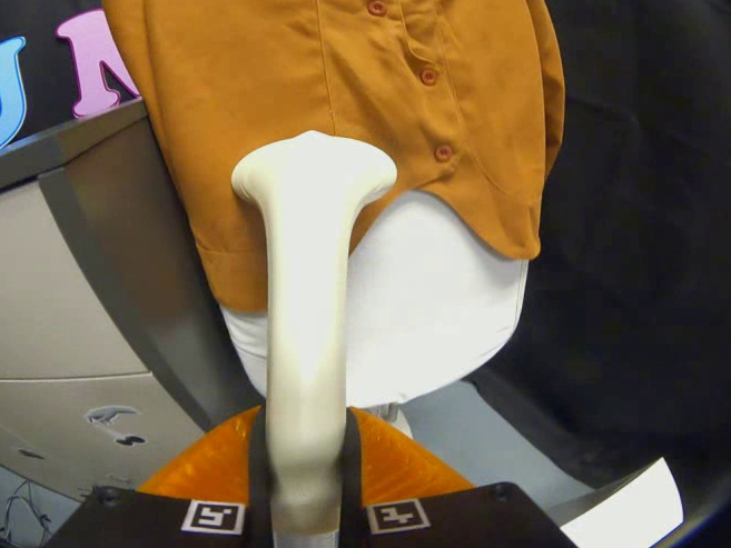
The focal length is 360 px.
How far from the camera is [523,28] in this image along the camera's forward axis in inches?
10.40

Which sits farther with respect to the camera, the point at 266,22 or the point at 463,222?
the point at 463,222

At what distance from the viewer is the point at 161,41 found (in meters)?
0.187

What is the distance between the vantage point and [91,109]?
0.554m

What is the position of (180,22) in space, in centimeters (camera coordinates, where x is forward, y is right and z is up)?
(18.4, -12.9, 22.0)

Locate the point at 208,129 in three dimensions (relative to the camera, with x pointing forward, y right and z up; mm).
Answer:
(227, -110, 121)

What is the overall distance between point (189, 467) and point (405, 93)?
0.325 metres

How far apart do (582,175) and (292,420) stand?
0.772 meters

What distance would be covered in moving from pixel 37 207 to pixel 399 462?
20.3 cm

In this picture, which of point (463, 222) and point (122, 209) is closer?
point (122, 209)

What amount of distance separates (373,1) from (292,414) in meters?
0.347

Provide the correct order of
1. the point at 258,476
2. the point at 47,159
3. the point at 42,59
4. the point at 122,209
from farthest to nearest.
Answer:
the point at 42,59 > the point at 122,209 > the point at 47,159 > the point at 258,476

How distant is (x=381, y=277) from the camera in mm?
355

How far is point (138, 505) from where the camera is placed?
56 mm

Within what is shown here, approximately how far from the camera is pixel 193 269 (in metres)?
0.302

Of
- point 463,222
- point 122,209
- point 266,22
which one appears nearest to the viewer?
point 122,209

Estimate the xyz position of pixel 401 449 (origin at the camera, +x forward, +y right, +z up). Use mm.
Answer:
(108, 14, -67)

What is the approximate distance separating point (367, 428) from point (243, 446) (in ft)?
0.148

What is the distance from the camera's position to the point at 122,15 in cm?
16.3

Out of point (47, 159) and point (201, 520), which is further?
point (47, 159)

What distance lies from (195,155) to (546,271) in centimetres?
80.7

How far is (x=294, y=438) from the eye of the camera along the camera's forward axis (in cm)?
11.2

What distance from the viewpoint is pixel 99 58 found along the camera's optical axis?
489mm
